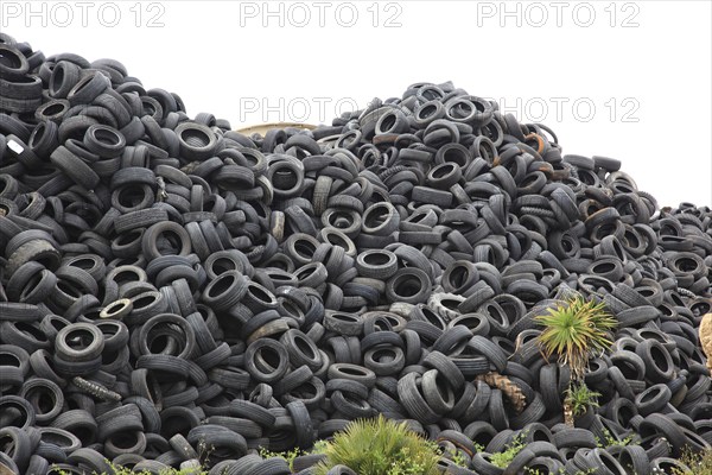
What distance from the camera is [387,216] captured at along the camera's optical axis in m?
20.4

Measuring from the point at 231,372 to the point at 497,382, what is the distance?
4.23 m

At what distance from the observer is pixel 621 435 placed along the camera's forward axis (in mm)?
16406

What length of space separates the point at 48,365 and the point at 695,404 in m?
10.7

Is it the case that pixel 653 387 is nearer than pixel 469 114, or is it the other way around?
pixel 653 387

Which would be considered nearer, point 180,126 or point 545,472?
point 545,472

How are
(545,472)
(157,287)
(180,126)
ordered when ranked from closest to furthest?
(545,472) < (157,287) < (180,126)

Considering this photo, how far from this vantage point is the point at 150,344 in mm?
15867

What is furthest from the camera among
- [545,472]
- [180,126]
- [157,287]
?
[180,126]

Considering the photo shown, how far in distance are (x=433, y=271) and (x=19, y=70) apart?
858 cm

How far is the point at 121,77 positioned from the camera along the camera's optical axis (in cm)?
2030

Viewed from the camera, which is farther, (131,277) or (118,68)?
(118,68)

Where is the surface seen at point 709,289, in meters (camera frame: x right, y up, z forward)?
(7.63, -1.12, 22.17)

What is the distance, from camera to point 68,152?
57.3 ft

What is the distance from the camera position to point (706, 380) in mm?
17953

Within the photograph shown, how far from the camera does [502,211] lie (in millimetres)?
21031

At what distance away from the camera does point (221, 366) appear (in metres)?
16.1

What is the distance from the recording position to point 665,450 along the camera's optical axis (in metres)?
15.7

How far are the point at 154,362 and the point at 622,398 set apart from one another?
7609 millimetres

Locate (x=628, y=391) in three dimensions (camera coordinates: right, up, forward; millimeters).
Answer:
(4528, -2555, 17047)

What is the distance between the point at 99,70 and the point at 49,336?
6.26 meters

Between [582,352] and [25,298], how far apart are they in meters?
8.66

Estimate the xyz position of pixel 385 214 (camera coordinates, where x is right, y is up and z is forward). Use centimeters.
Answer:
(58, 46, 2058)
